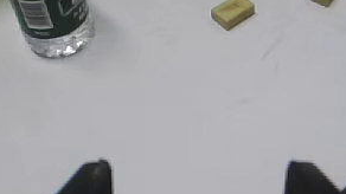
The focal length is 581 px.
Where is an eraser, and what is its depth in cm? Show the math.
Location: (234, 10)
Opposite edges: (216, 22), (250, 0)
Size in pixels = √((250 − 216)² + (22 − 0)²) = 40 px
Physical size ≈ 3.5 cm
Depth = focal length × physical size ÷ size in pixels = 581 × 3.5 ÷ 40 = 50.8 cm
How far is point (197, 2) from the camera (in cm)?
52.1
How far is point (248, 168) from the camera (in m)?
0.402
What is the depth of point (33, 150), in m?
0.426
